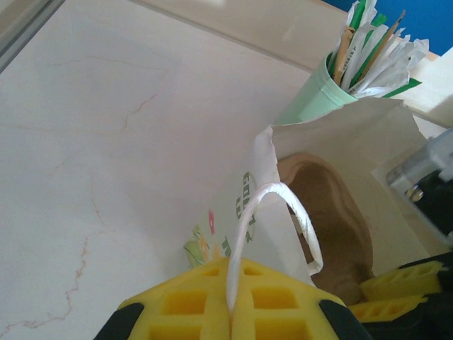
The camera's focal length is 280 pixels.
1. Still short of the carrier seen at (333,213) after the jaws advance 20 cm straight ahead? Answer yes or no.
No
2. Determine if the carrier seen at (333,213) is positioned left of the end effector. Answer yes or no.
No
